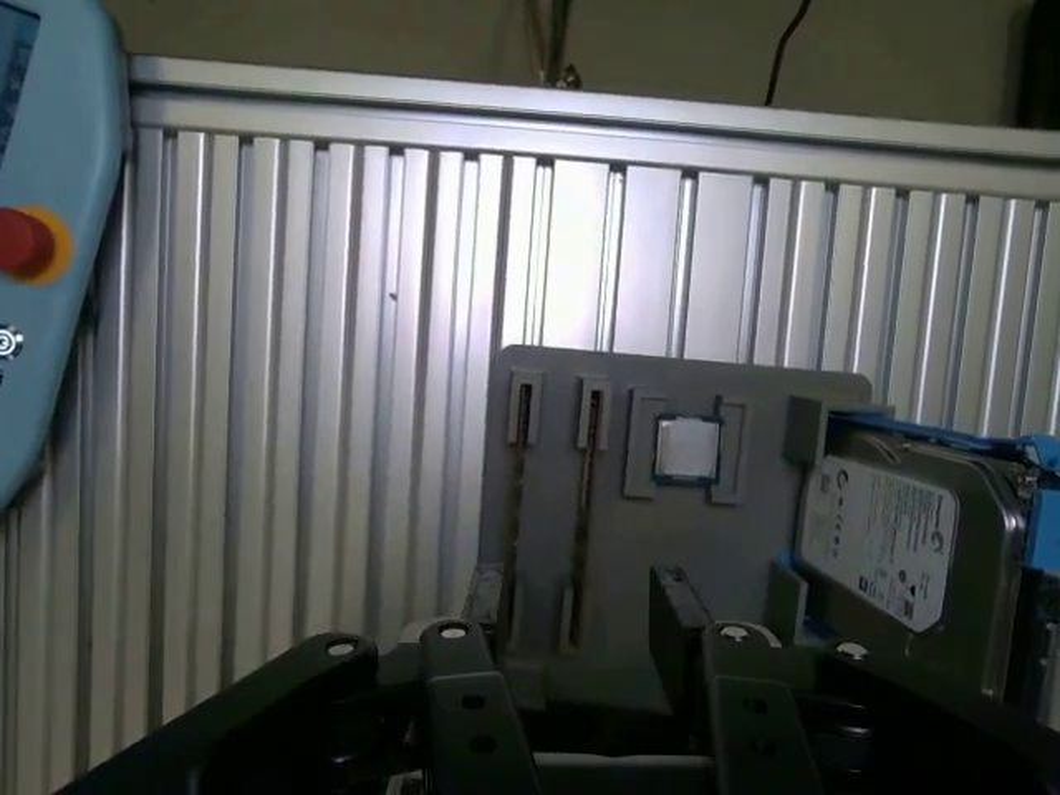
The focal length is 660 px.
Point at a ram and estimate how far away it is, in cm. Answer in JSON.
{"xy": [583, 499], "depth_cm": 35.1}
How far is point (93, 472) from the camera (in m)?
0.36
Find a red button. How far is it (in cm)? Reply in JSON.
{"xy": [25, 240], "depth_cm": 29.5}
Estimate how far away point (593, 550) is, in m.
0.36
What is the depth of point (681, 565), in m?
0.36
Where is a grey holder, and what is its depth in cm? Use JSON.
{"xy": [638, 549], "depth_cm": 35.8}
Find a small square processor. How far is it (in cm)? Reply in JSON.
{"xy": [688, 449], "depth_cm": 34.3}
